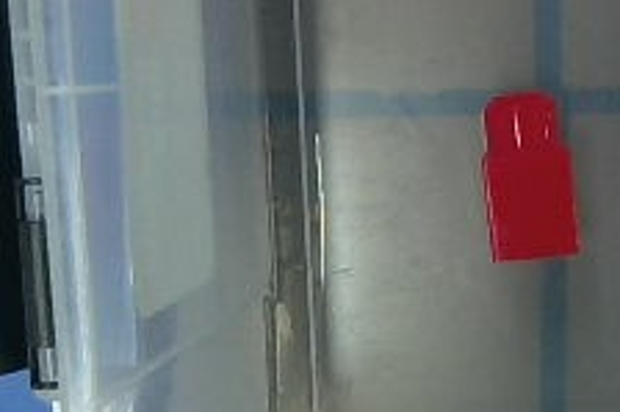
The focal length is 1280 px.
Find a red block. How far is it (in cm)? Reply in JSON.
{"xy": [527, 164], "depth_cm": 43.9}
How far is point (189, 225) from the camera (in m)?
0.387
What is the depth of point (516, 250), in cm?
44.0
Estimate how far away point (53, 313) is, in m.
0.325
